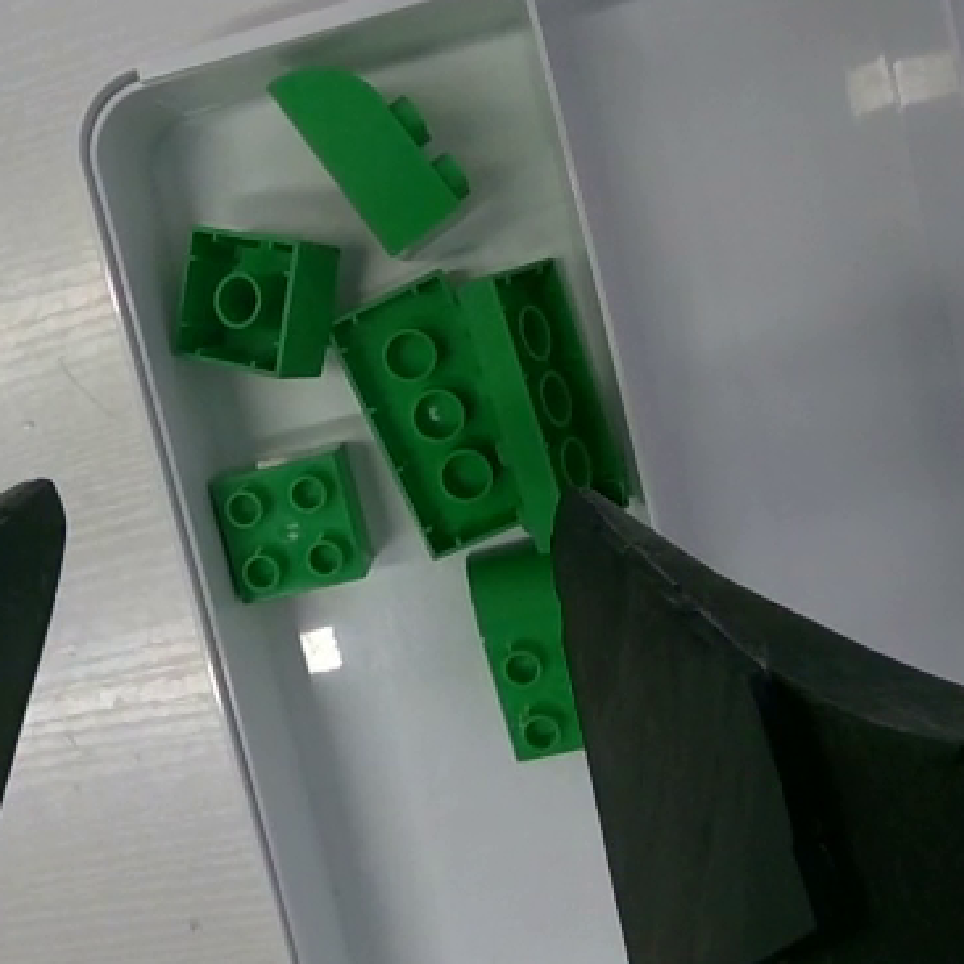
<question>how far ahead along the gripper direction is the white tray at pixel <825, 122></question>
<answer>~0.122 m</answer>
<question>So if I just push forward from here, do I pass within 0.05 m of the small dark green lego at pixel <293, 520>? Return a boolean.</question>
<answer>false</answer>
<question>Quick one: is the white tray at pixel <825, 122> leftward of the tool tip? Return a boolean.</question>
<answer>false</answer>
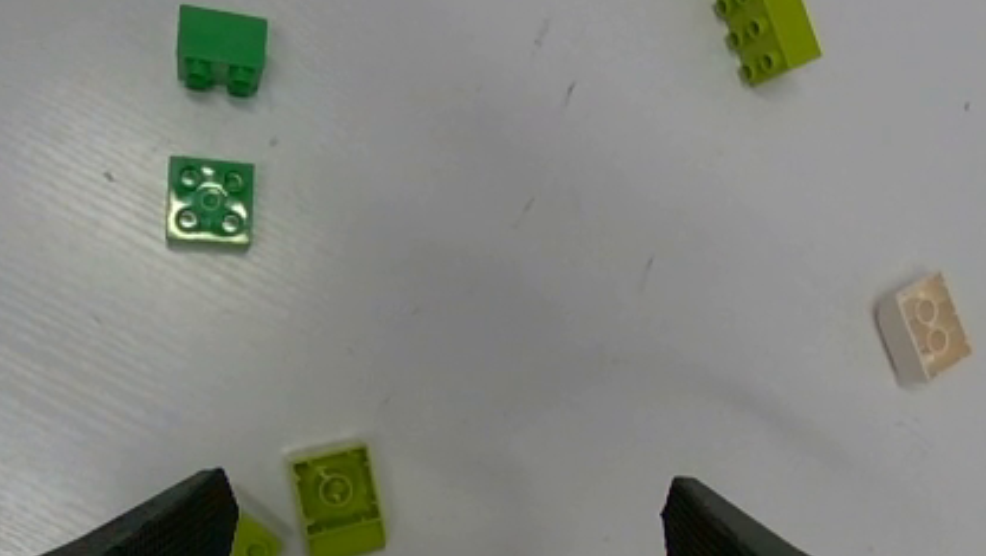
<question>how far ahead along the gripper direction is the dark green lego at pixel <218, 50></question>
<answer>~0.226 m</answer>
<question>So if I just push forward from here, do I pass within 0.05 m of the dark green lego at pixel <218, 50>? Return a boolean.</question>
<answer>false</answer>
